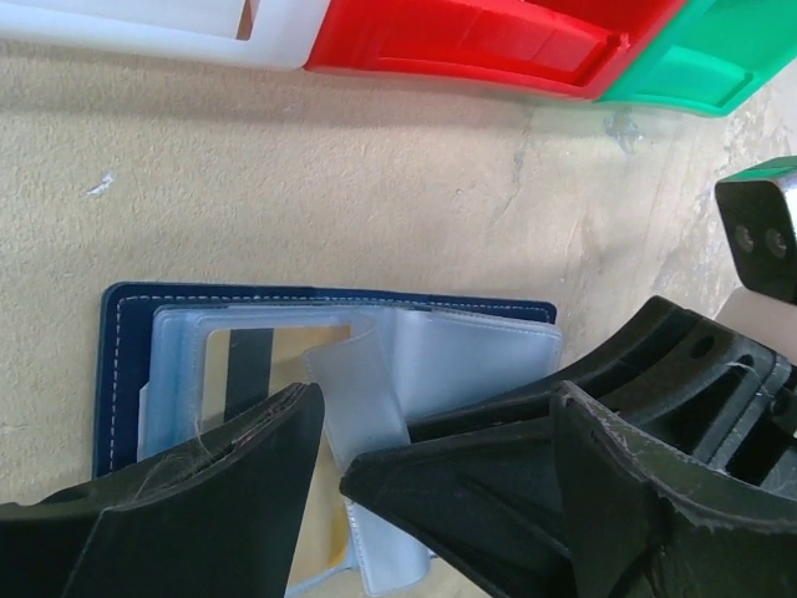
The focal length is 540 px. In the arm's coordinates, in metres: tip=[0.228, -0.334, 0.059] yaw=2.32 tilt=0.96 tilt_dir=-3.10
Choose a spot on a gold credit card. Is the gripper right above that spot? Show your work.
Gold credit card: pixel (288, 348)
Spot straight below the gripper: (374, 372)
Error right in the picture ≈ -0.024 m
Error up in the picture ≈ 0.010 m
Picture right, in the arm's axes = (cos(yaw), sin(yaw)) = (cos(2.32), sin(2.32)) = (-0.681, 0.732)
Picture up, in the arm's axes = (-sin(yaw), cos(yaw)) = (-0.732, -0.681)
Move = error right * picture right + error up * picture up = -0.024 * (-0.681, 0.732) + 0.010 * (-0.732, -0.681) = (0.009, -0.024) m
Target = tip + move = (0.228, -0.334) + (0.009, -0.024) = (0.237, -0.358) m
Distance to move = sqrt(0.009^2 + (-0.024)^2) = 0.026 m
Lined up (within 0.02 m)? 0.026 >= 0.02, so no
